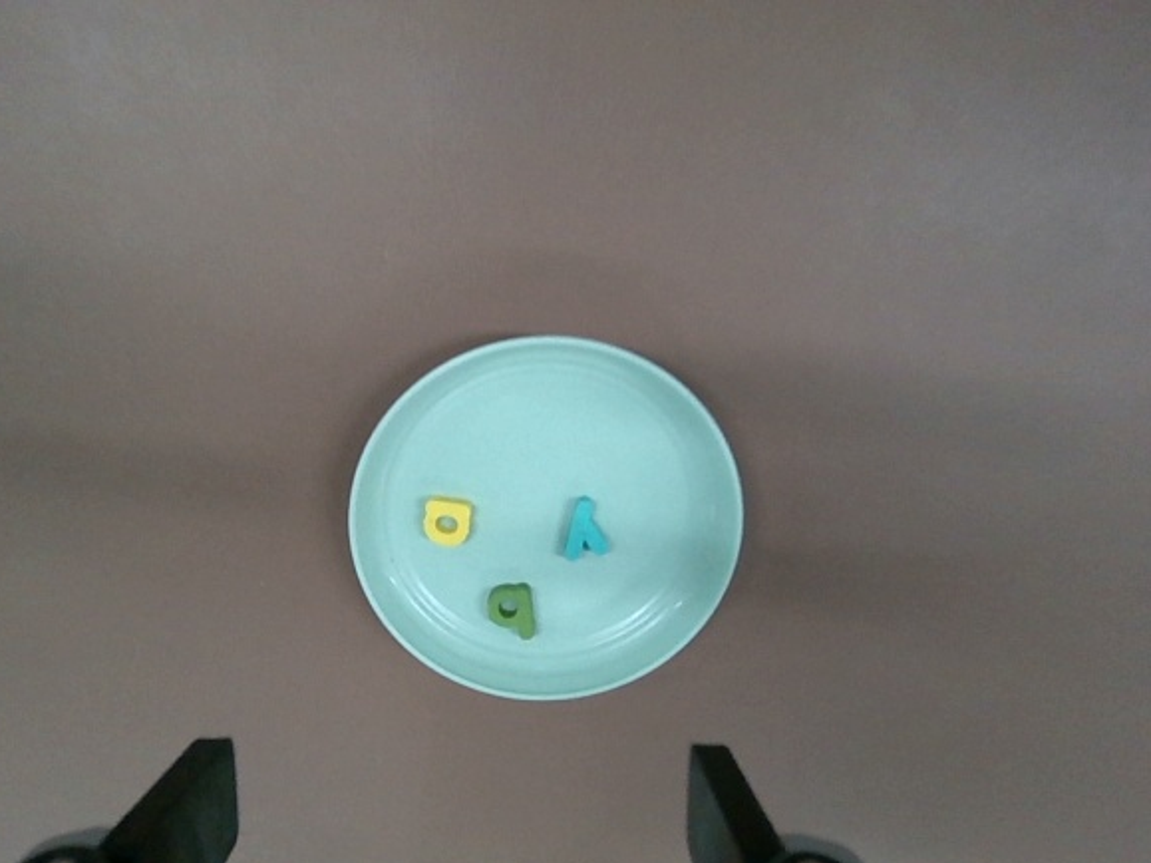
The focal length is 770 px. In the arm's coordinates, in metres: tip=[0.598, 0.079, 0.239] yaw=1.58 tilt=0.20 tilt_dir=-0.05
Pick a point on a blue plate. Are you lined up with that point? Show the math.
Blue plate: at (521, 428)
Going straight down, the gripper lands at: (498, 448)
Error right in the image ≈ 0.012 m
Error up in the image ≈ 0.011 m
Image right, in the arm's axes = (cos(yaw), sin(yaw)) = (cos(1.58), sin(1.58)) = (-0.009, 1.000)
Image up, in the arm's axes = (-sin(yaw), cos(yaw)) = (-1.000, -0.009)
Move = error right × image right + error up × image up = 0.012 × (-0.009, 1.000) + 0.011 × (-1.000, -0.009) = (-0.011, 0.012) m
New position = tip + move = (0.598, 0.079) + (-0.011, 0.012) = (0.587, 0.091) m
Length of the move = √((-0.011)² + 0.012²) = 0.016 m
Lined up (within 0.02 m)? 0.016 < 0.02, so yes
